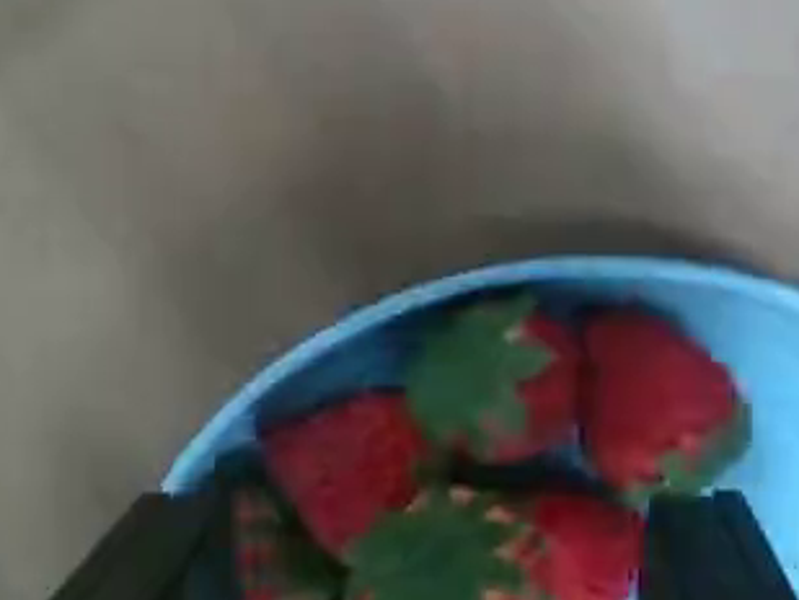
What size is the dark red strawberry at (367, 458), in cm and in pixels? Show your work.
Actual span ≈ 2.7 cm
Opposite edges: (290, 501), (417, 431)
Span in pixels = √((417 - 290)² + (501 - 431)²) = 145 px
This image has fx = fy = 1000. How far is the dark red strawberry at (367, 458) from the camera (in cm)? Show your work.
Distance from the camera = focal length · actual span / span in pixels = 1000 · 2.7 / 145 = 18.6 cm
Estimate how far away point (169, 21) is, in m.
0.196
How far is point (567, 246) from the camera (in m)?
0.202
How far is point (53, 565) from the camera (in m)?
0.221
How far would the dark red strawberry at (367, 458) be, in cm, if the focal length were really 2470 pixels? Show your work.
Distance from the camera = focal length · actual span / span in pixels = 2470 · 2.7 / 145 = 46.0 cm
